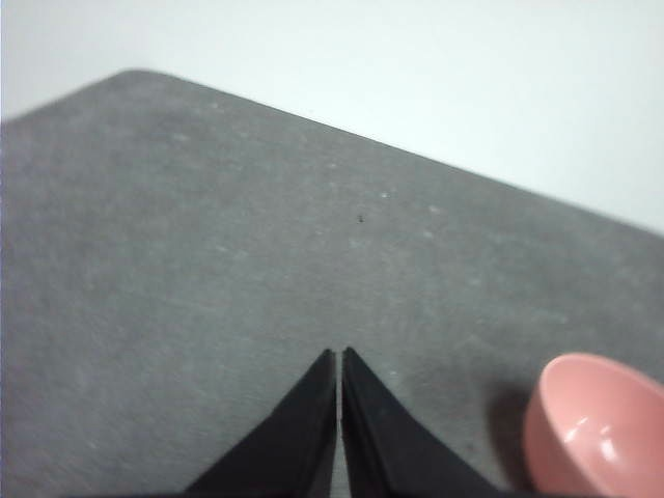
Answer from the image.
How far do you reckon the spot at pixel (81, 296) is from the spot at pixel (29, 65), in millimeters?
571 millimeters
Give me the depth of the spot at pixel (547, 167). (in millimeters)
712 millimeters
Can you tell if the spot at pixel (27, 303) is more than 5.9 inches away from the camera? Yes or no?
yes
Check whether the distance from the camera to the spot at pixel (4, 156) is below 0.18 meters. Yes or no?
no
